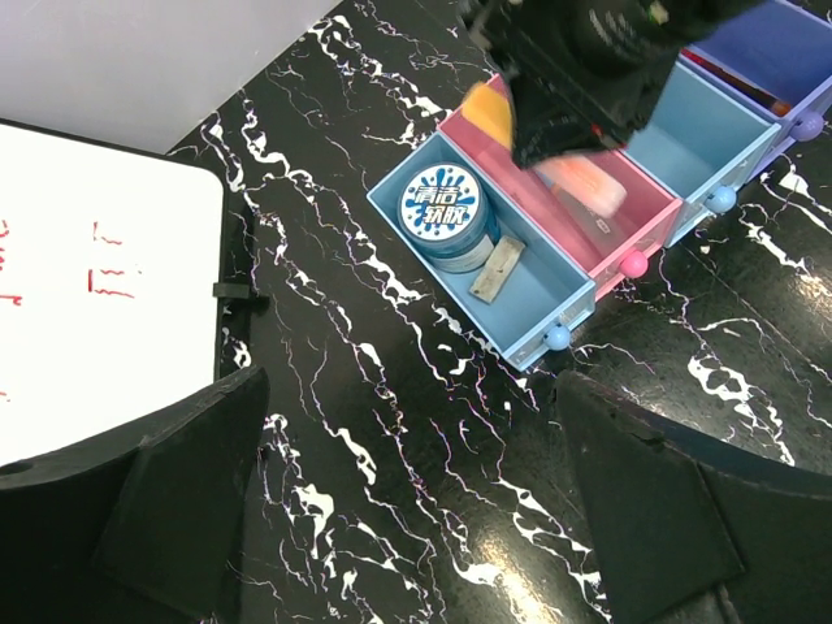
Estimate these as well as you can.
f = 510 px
Q1. Side of the round tin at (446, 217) with respect to the end effector: left or right?
A1. Right

Q2. Report fingertip-to-pink bin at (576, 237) range.
A2. ~29.4 cm

Q3. how much to nudge the hand left or right for the small eraser at (503, 259)
A3. Right by 6.8 cm

